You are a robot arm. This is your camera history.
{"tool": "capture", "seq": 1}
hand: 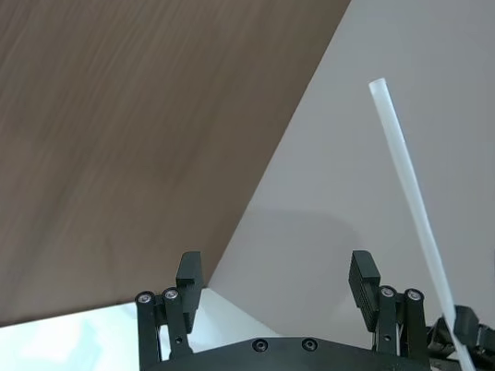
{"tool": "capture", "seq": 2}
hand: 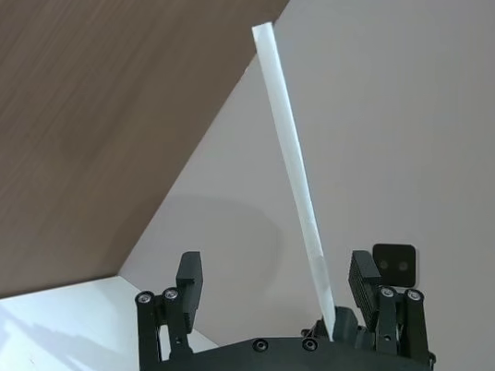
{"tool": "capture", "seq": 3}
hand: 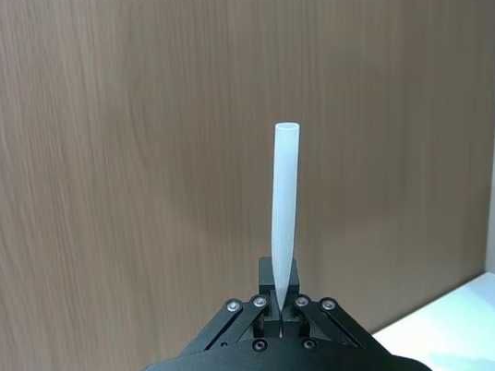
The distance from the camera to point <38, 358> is thirty-two centimetres.
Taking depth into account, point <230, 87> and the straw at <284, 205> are twenty-five centimetres apart.
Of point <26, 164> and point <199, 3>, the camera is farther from point <199, 3>.
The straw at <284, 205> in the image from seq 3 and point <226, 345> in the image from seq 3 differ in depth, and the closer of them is point <226, 345> in the image from seq 3.
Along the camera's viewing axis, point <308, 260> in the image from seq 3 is forty-eight centimetres out.
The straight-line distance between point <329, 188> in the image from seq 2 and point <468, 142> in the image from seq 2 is twenty-three centimetres.
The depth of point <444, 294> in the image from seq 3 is sixty-nine centimetres.
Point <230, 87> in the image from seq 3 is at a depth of thirty-eight centimetres.
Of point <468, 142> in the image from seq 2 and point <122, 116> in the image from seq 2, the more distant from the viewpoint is point <468, 142> in the image from seq 2.
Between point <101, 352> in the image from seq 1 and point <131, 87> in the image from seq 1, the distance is thirty centimetres.
